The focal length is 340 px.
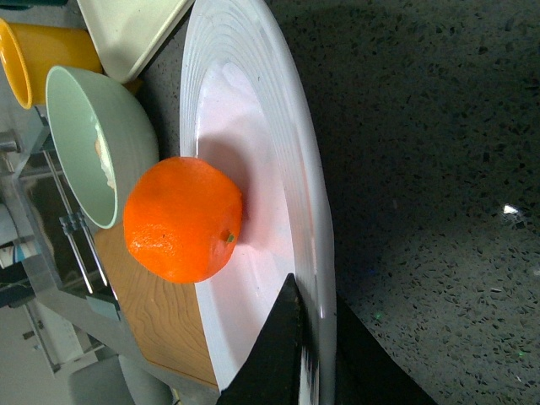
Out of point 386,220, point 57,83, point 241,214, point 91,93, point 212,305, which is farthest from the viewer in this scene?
point 57,83

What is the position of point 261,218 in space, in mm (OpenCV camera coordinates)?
(-4, 6, 176)

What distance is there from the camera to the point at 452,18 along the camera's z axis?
0.359 feet

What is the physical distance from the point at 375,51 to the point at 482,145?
0.053 metres

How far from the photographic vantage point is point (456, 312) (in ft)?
0.458

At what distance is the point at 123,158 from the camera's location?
24.4 centimetres

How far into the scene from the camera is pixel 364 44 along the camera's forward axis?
13.3cm

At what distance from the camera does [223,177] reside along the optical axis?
18.0 centimetres

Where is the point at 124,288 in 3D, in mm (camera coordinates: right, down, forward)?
(-207, 117, 474)

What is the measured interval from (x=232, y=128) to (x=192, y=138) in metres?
0.046

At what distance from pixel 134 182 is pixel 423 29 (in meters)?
0.214

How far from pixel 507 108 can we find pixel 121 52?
0.269 meters

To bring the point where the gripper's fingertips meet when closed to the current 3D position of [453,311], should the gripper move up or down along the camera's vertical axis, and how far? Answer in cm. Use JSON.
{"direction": "down", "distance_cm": 2.2}

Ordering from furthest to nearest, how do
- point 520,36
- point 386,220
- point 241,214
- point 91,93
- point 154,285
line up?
1. point 154,285
2. point 91,93
3. point 241,214
4. point 386,220
5. point 520,36

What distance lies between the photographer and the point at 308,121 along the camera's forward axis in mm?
65

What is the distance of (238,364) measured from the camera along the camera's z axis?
194 millimetres

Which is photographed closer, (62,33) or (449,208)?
(449,208)

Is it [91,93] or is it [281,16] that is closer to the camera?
[281,16]

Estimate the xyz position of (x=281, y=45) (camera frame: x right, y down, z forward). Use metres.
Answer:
(0.002, -0.034, 0.070)

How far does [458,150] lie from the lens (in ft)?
0.395

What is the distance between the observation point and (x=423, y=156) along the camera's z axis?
0.426 feet

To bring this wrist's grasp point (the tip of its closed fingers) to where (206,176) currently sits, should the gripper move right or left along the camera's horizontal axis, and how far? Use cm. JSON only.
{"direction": "left", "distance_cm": 4.1}

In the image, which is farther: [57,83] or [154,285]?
[154,285]

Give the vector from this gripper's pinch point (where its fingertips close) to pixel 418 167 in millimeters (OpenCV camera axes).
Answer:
(51, -38, 32)

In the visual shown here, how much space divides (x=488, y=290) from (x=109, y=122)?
246 mm

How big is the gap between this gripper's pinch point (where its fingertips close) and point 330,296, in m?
0.034
